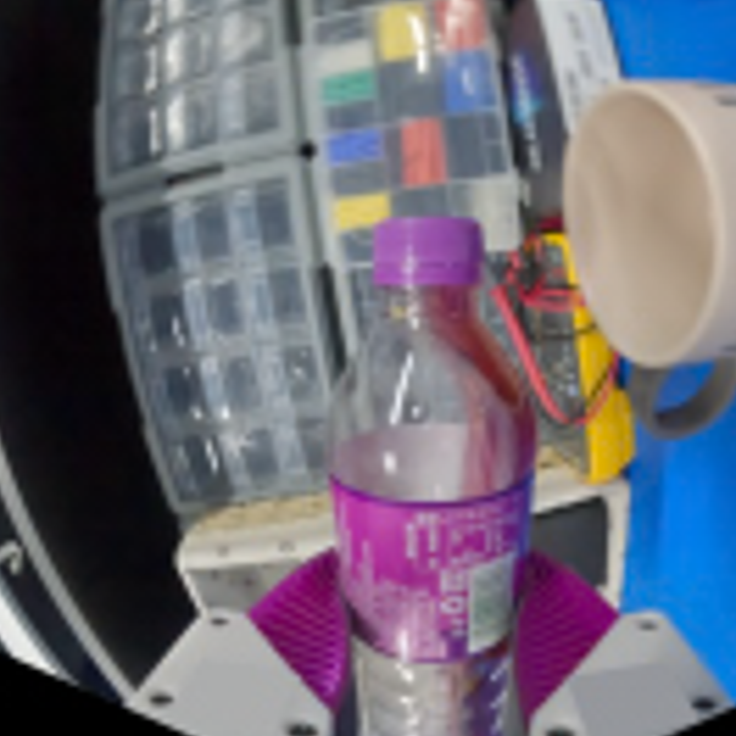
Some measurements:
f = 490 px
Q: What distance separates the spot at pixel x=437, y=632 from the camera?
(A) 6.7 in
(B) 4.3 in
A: (B)
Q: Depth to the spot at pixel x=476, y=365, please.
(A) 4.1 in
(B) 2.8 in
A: (A)
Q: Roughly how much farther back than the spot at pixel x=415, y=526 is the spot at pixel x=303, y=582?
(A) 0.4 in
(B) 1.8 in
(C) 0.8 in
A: (C)
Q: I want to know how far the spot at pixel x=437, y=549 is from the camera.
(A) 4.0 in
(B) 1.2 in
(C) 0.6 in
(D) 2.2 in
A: (A)
